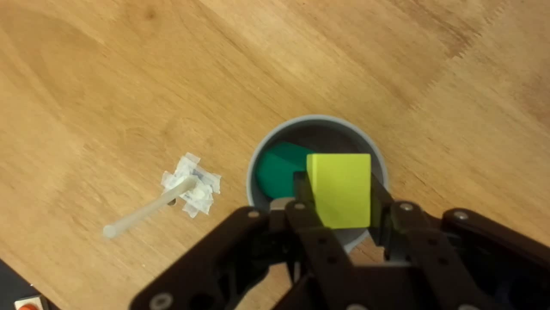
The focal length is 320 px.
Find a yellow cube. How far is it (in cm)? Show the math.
Position in the image: (341, 194)
Edges: (339, 153), (339, 228)
Size in the image = 228 − 153 = 75 px
Real size ≈ 3.6 cm
Depth = focal length × real size / size in the image = 320 × 3.6 / 75 = 15.4 cm
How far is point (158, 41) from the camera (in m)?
0.255
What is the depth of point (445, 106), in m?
0.233
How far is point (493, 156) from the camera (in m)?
0.233
